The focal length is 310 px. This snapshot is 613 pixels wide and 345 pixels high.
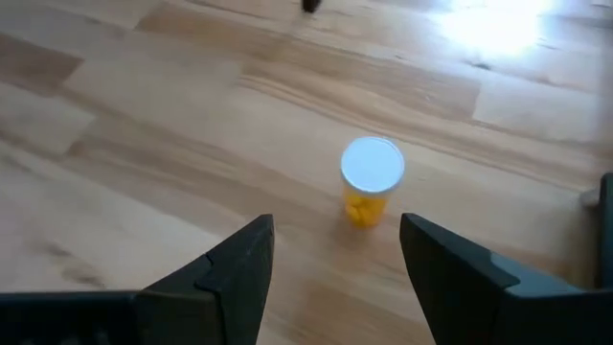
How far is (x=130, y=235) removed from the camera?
0.191 m

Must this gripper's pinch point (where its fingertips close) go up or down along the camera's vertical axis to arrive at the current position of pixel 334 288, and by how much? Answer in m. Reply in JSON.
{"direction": "down", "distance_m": 0.045}

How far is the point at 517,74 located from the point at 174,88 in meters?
0.254

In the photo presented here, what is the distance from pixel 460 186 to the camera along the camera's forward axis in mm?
188

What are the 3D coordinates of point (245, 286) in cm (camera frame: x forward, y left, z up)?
(7.4, 1.6, -2.7)

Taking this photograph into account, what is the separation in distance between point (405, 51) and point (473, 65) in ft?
0.164

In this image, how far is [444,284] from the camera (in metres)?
0.077

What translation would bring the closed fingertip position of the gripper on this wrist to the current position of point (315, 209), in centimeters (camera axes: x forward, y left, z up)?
(8.0, 0.9, -0.4)

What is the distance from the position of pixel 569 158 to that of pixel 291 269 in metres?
0.181

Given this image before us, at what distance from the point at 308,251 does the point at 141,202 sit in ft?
0.374

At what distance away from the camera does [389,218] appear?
183 millimetres

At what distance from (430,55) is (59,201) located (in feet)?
0.922

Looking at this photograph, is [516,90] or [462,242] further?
[516,90]

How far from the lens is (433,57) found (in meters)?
0.232

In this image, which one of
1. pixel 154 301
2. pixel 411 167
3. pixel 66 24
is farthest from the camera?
pixel 66 24

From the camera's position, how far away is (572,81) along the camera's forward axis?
212mm

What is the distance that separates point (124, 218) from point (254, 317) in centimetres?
15.5

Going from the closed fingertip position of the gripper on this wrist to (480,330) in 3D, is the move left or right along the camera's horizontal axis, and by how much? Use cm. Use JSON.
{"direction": "right", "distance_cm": 2.5}

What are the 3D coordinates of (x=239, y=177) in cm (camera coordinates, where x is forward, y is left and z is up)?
(20.2, 4.7, -0.4)

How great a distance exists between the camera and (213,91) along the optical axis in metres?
0.235

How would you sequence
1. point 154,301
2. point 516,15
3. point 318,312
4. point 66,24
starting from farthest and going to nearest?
point 66,24 > point 516,15 > point 318,312 > point 154,301

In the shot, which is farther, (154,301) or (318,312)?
(318,312)

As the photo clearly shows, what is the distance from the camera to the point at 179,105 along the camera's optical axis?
232 millimetres

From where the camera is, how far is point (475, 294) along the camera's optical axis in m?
0.065

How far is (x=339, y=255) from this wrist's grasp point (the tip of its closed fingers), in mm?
73

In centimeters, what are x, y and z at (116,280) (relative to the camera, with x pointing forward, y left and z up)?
(18.0, 11.5, -6.3)

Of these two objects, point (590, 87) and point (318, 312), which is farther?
point (590, 87)
